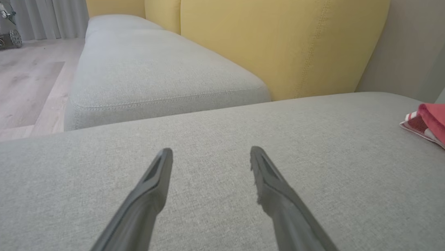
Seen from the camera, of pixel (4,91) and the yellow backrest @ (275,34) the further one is pixel (4,91).
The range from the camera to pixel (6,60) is 168.9 cm.
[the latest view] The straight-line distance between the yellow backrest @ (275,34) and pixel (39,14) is 341.5 cm.
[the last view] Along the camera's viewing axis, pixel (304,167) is 22.2 cm out.
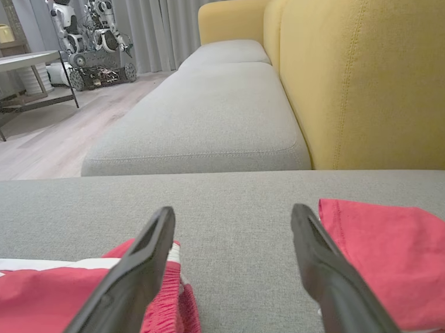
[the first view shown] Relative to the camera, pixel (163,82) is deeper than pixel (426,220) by 32.4 cm.
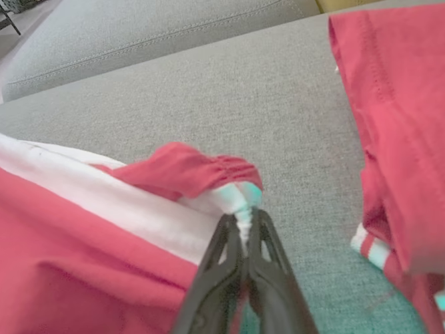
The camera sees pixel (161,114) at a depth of 24.1 cm.
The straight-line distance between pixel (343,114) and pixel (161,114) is 12.5 cm.
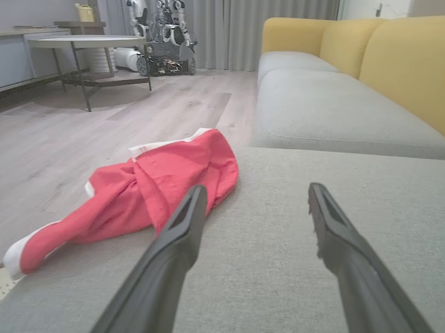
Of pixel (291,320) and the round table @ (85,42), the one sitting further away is the round table @ (85,42).
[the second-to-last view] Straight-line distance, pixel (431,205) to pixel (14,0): 348.6 cm.
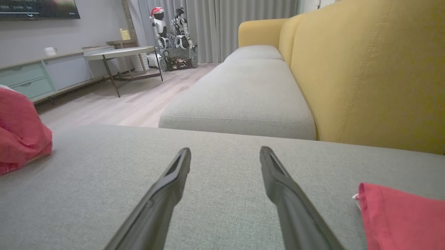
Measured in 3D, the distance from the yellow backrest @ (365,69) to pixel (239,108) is 34.0 cm.
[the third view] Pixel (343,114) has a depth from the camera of 18.6 cm.
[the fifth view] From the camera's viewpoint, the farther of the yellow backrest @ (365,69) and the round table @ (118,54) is the round table.
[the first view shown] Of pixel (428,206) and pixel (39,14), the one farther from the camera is pixel (39,14).
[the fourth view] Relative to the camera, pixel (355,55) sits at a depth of 155.8 cm.
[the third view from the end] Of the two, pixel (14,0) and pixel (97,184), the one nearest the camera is pixel (97,184).
